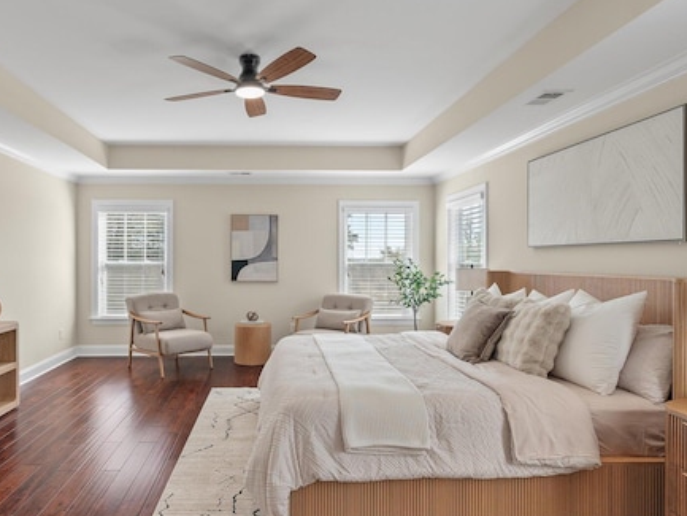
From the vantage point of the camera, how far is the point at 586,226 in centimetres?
387

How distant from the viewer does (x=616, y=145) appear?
3.56 metres

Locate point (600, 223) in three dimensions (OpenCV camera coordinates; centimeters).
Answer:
(180, -24, 371)

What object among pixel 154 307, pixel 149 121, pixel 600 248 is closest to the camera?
pixel 600 248

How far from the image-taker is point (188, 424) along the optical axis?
12.8 feet

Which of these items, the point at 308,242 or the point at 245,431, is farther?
the point at 308,242

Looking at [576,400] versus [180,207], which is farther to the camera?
[180,207]

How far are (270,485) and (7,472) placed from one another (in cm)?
194

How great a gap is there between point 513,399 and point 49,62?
3857 mm

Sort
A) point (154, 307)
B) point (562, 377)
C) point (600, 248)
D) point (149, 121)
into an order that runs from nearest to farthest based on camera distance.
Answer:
point (562, 377), point (600, 248), point (149, 121), point (154, 307)

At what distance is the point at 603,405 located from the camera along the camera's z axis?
8.71ft

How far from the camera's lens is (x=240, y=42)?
329 centimetres

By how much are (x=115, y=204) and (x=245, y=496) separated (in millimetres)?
5158

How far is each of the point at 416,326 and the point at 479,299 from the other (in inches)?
117

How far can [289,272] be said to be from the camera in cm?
690

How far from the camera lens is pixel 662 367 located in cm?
275

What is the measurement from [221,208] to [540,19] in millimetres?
4696

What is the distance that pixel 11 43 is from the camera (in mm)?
3117

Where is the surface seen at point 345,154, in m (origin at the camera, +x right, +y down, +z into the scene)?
(-0.01, -1.33, 6.39)

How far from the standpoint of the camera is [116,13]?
283 cm

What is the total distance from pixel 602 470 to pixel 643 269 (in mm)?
1401

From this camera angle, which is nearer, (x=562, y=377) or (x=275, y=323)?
(x=562, y=377)

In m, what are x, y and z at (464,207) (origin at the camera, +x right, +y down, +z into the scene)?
(1.47, -0.62, 6.29)
